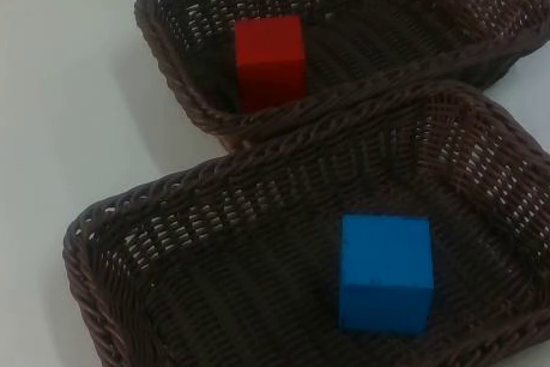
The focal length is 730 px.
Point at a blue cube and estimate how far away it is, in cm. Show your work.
Position in the image: (384, 272)
Endpoints: (385, 331), (389, 216)
Size in the image = √((389 - 385)² + (331 - 216)²) = 115 px
Actual size ≈ 6.8 cm
Depth = focal length · actual size / size in the image = 730 · 6.8 / 115 = 43.2 cm
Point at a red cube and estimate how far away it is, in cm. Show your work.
Position in the image: (270, 59)
Endpoints: (236, 67), (305, 59)
Size in the image = √((305 - 236)² + (67 - 59)²) = 69 px
Actual size ≈ 4.9 cm
Depth = focal length · actual size / size in the image = 730 · 4.9 / 69 = 51.8 cm
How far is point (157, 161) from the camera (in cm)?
55.9
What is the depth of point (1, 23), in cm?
69.2
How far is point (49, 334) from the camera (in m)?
0.467
